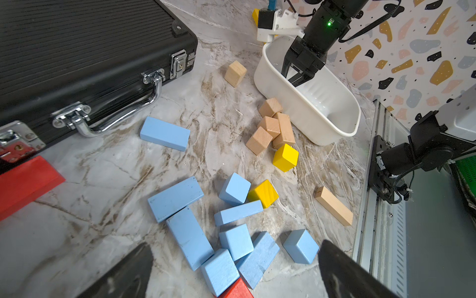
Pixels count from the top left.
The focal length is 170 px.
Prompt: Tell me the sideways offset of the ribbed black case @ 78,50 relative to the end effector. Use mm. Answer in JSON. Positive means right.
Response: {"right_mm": -167}

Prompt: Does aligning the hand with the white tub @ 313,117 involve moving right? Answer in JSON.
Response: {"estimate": true}

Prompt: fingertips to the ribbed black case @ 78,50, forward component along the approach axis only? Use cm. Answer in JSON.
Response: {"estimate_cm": 14.3}

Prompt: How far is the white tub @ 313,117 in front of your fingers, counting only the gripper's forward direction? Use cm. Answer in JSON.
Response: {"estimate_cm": 25.3}

